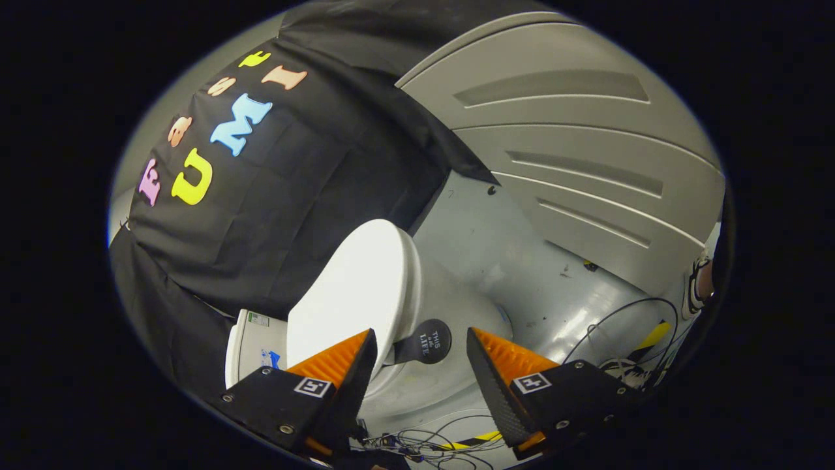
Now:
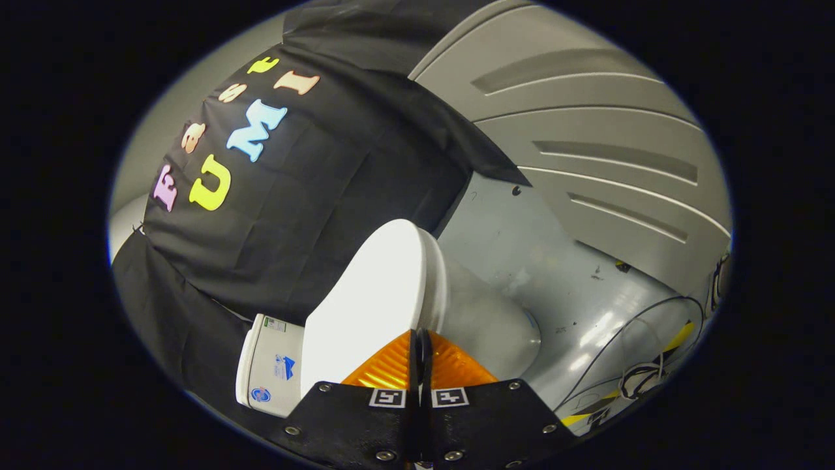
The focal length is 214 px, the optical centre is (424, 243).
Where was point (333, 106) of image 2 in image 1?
[318, 101]
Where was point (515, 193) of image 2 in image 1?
[490, 192]
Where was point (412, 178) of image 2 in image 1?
[391, 175]
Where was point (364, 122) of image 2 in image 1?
[347, 119]
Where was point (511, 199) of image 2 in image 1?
[486, 198]
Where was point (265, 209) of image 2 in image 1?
[246, 205]
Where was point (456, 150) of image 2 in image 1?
[436, 148]
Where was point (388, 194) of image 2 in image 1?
[366, 191]
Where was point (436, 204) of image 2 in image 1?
[413, 201]
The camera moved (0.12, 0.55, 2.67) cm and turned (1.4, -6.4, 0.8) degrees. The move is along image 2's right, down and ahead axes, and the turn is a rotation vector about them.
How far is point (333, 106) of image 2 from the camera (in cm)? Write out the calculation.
In image 1: (318, 101)
Lens distortion: too large to triangulate
Depth ≈ 78.1 cm
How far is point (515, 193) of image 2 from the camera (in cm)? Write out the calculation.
In image 1: (490, 192)
Lens distortion: too large to triangulate
Depth ≈ 68.6 cm
